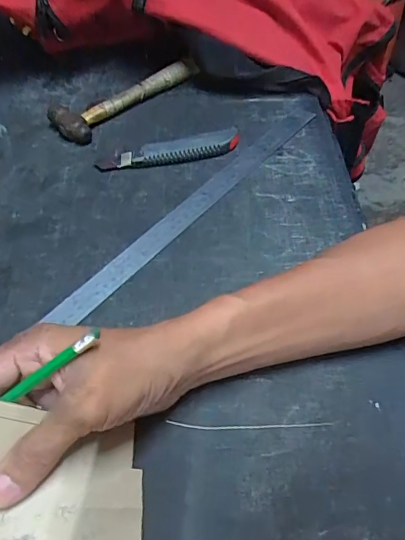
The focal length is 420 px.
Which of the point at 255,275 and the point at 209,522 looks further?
the point at 255,275

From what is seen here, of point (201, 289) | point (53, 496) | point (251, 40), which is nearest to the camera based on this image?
point (53, 496)

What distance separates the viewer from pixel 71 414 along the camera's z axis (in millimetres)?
228

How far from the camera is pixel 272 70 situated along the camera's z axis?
0.553 m

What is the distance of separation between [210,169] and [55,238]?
184 mm

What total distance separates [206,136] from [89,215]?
165mm

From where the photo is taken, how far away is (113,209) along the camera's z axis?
1.485 feet

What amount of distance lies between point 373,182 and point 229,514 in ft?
5.182

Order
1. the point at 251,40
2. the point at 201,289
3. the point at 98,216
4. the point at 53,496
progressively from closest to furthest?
the point at 53,496 < the point at 201,289 < the point at 98,216 < the point at 251,40

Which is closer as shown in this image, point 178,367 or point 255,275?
point 178,367

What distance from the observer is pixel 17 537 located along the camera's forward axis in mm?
229

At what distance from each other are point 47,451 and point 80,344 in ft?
0.196

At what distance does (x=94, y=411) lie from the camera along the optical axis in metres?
0.233

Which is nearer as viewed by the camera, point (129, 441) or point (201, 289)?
point (129, 441)

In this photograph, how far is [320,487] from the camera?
0.874 ft

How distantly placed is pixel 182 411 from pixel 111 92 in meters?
0.478

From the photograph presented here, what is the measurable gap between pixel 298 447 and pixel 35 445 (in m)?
0.166

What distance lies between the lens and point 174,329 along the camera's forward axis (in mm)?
275

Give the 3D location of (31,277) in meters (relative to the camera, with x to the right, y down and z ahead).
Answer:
(-0.161, 0.007, 0.405)

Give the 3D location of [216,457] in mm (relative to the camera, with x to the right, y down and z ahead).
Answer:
(9, 126, 284)

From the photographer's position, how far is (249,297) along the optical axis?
0.290m

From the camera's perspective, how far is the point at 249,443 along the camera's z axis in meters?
0.287

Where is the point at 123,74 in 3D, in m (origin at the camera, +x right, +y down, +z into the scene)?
(-0.116, -0.289, 0.632)
